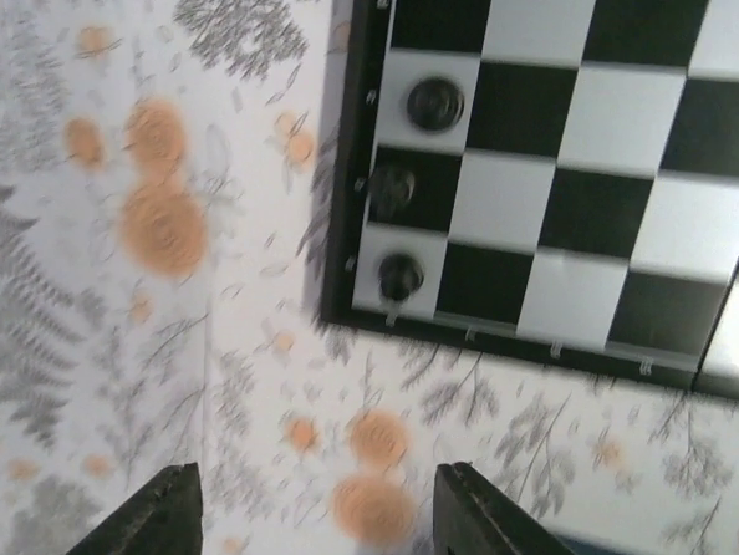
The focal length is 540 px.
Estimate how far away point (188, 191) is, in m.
0.25
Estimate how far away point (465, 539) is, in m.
0.07
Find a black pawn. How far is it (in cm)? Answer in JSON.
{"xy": [437, 98], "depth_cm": 18.7}
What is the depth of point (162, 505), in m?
0.07
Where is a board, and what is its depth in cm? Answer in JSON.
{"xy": [580, 227], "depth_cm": 18.9}
